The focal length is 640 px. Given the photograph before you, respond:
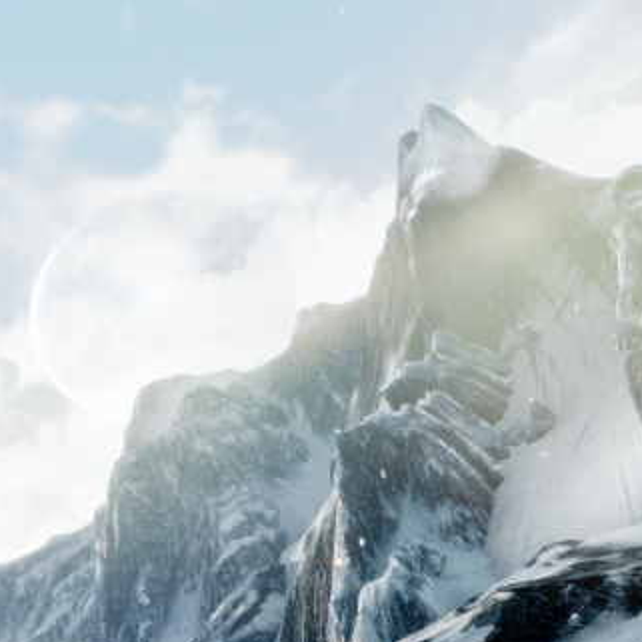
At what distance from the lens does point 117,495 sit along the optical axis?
71.0m

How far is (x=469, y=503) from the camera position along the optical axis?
23.2 metres

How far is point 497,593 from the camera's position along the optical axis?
1279cm

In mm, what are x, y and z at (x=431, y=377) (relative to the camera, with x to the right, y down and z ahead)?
(6119, 2963, 34431)

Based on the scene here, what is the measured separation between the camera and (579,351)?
98.4ft

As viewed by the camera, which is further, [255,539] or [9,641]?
[9,641]

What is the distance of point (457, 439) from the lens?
86.3ft

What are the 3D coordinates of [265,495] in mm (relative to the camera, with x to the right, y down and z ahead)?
(-4910, 16679, 65155)

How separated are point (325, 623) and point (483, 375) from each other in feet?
47.2

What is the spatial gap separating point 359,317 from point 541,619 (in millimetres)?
69215

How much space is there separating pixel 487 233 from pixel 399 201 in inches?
607

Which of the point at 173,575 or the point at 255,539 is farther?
the point at 173,575

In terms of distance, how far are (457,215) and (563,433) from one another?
25.6 metres

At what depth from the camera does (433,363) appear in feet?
115

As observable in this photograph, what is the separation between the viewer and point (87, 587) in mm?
77433

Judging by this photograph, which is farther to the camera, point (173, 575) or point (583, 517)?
point (173, 575)

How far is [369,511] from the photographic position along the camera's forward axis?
2526 cm

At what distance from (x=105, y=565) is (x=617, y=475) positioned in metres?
61.1

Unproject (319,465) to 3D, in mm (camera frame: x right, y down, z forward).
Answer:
(291, 14674, 68241)

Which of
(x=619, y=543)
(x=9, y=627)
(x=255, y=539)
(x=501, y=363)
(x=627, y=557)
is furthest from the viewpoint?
(x=9, y=627)

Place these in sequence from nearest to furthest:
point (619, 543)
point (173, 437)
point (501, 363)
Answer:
point (619, 543) → point (501, 363) → point (173, 437)

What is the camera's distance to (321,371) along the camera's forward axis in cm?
7837

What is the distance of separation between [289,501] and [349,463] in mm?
38791
